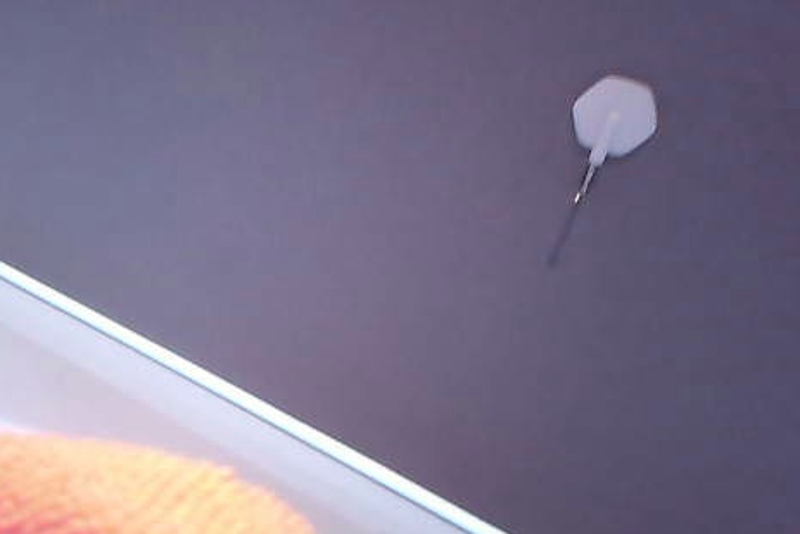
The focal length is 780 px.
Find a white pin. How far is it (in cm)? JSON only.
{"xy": [612, 114], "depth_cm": 31.0}
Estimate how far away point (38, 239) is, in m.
0.470
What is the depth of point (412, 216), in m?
0.364
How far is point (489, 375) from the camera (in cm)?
38.2
